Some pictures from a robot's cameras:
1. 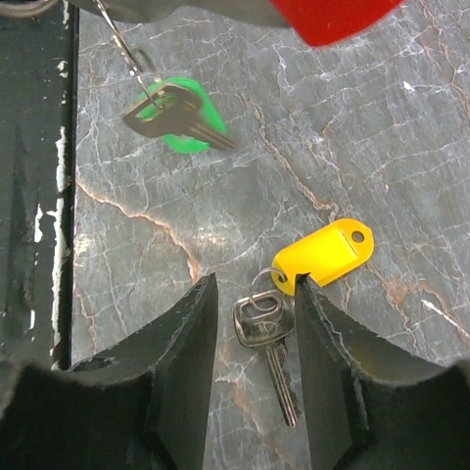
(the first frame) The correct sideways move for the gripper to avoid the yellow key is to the left.
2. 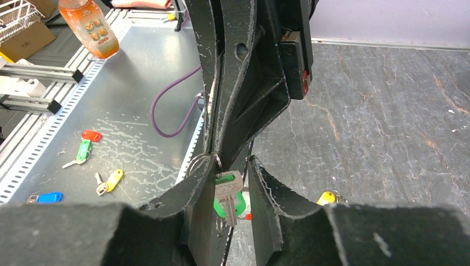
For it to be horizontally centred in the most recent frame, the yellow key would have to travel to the right.
